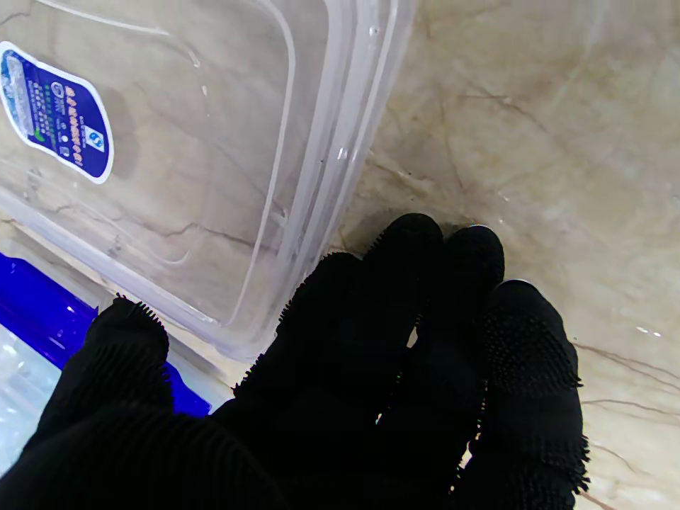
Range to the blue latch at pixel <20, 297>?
Around 178 mm.

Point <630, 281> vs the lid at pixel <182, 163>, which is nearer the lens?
Point <630, 281>.

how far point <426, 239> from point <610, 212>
Around 41 mm.

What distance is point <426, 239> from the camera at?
Around 114 mm.

